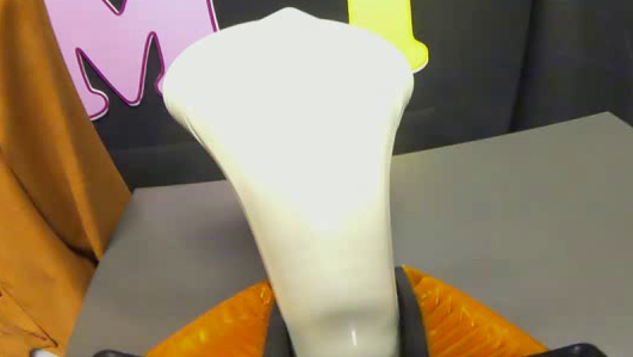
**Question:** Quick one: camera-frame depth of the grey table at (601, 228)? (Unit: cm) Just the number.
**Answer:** 22.1

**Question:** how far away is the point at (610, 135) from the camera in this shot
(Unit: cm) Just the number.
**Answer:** 29.8

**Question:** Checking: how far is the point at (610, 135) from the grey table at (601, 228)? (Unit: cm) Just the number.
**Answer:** 14.4

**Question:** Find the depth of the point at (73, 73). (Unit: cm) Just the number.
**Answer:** 54.3

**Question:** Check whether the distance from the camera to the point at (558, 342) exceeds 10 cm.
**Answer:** yes

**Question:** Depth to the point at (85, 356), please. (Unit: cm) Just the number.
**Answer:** 19.6

